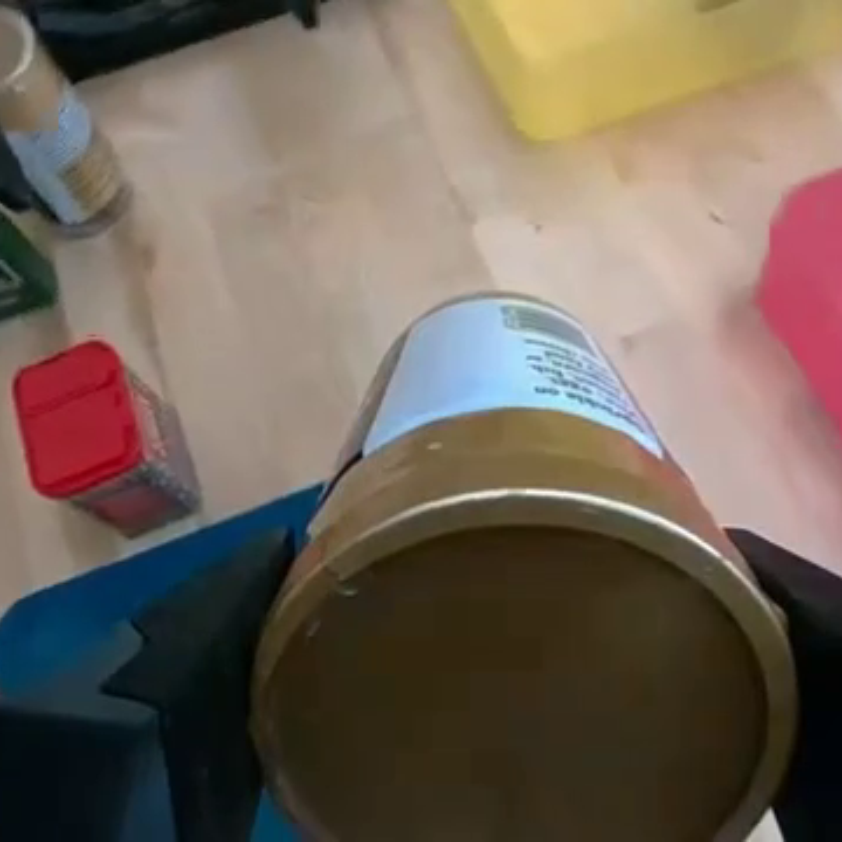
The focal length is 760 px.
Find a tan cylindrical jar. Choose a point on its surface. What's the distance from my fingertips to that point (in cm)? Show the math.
Where the fingertips would meet: pixel (512, 553), depth: about 10.9 cm
Tan cylindrical jar: pixel (529, 583), depth: about 7.7 cm
Forward = object depth - fingertip depth = 7.7 - 10.9 = -3.2 cm
Right of the fingertips: about -0.1 cm
Down from the fingertips: about -0.2 cm
Straight-line distance = sqrt(forward^2 + right^2 + down^2) = sqrt((-3.2)^2 + (-0.1)^2 + (-0.2)^2) = 3.2 cm
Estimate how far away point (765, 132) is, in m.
0.454
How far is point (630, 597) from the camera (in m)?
0.077
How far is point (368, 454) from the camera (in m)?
0.097
